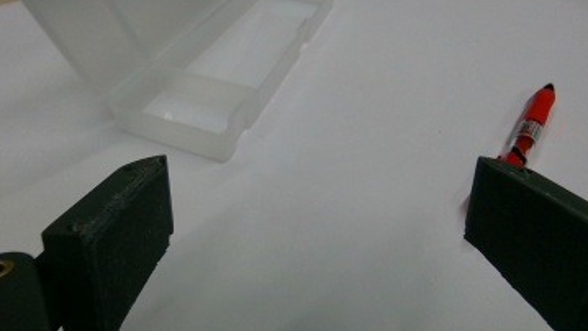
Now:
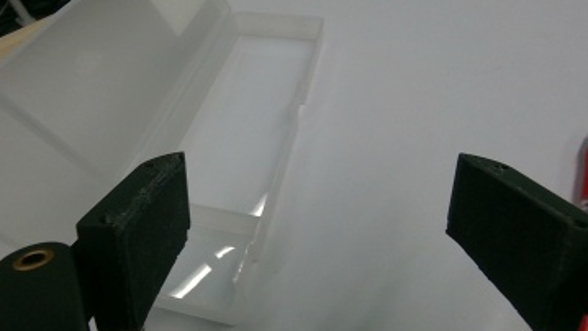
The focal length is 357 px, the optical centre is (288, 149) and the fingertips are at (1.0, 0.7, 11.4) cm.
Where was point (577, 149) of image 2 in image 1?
[528, 97]
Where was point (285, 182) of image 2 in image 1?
[281, 87]
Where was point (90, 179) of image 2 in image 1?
[136, 53]
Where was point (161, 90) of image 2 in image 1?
[195, 7]
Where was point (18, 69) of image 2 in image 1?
out of view
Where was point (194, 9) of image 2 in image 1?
out of view
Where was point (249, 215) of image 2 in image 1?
[247, 86]
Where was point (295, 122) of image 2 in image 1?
[296, 54]
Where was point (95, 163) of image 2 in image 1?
[142, 40]
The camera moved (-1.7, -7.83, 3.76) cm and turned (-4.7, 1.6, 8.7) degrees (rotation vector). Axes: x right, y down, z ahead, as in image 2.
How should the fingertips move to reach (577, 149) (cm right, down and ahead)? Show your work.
Same point in image 1: (528, 97)
Lens distortion: small
Corrected for the turn = (528, 97) rotated by (4.7, -1.6, -8.7) degrees = (506, 33)
Disparity in y = 33 − 149 = -116 px
Pixels from centre = 33 − 149 = -116 px
Depth = (focal length × move down − pixels from centre × move ahead) ÷ disparity = (357 × (-7.83) − (-116) × 3.76) ÷ (-116) = (-2795.31 − (-436.16)) ÷ (-116) = -2359.15 ÷ (-116) = 20.3 cm
Right of the camera ≈ 16.6 cm
Down from the camera ≈ 0.0 cm
From the fingertips = (right, down, depth) − fingertips = (16.6, 0.0, 20.3) − (1.0, 0.7, 11.4) = (15.6, -0.7, 8.9) cm
If I closed now, would that point be between the fingertips? no
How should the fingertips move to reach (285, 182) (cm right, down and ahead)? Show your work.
Same point in image 1: (281, 87)
Lens distortion: small
Corrected for the turn = (281, 87) rotated by (4.7, -1.6, -8.7) degrees = (259, 59)
Disparity in y = 59 − 182 = -123 px
Pixels from centre = 59 − 149 = -90 px
Depth = (focal length × move down − pixels from centre × move ahead) ÷ disparity = (357 × (-7.83) − (-90) × 3.76) ÷ (-123) = (-2795.31 − (-338.4)) ÷ (-123) = -2456.91 ÷ (-123) = 20.0 cm
Right of the camera = (x − centre x) × depth ÷ focal length = (285 − 288) × 20.0 ÷ 357 = -0.2 cm
Down from the camera = (y − centre y) × depth ÷ focal length = (182 − 149) × 20.0 ÷ 357 = 1.8 cm
From the fingertips = (right, down, depth) − fingertips = (-0.2, 1.8, 20.0) − (1.0, 0.7, 11.4) = (-1.2, 1.1, 8.6) cm
If I closed now, would that point be between the fingertips? no
